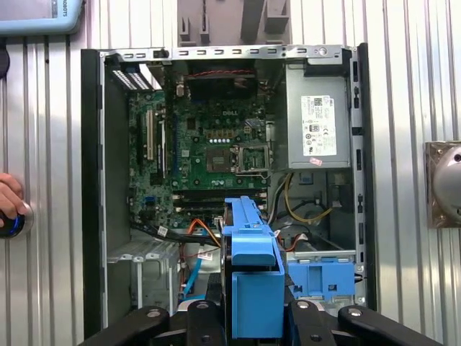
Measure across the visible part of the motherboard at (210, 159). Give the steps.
Physical size ≈ 24.8 cm
Endpoints: (130, 159), (271, 159)
Size in pixels = 271 - 130 = 141 px
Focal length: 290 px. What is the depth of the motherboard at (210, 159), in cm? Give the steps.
Depth = focal length × physical size / size in pixels = 290 × 24.8 / 141 = 51.0 cm
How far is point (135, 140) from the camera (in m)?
0.508
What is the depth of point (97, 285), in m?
0.347
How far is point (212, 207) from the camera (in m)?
0.495
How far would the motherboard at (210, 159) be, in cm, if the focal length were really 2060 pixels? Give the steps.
Depth = focal length × physical size / size in pixels = 2060 × 24.8 / 141 = 362.3 cm
